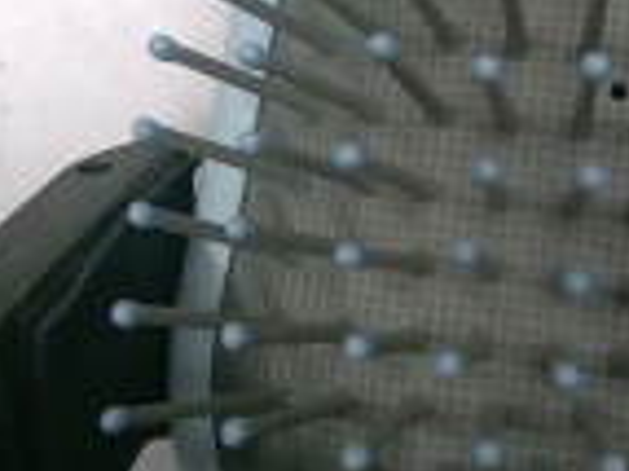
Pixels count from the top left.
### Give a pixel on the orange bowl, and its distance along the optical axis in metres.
Not found

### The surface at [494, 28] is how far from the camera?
0.08 m

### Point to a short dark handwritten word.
Not in the image

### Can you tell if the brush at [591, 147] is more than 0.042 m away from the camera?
Yes

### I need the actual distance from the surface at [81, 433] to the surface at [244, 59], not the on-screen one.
0.03 m

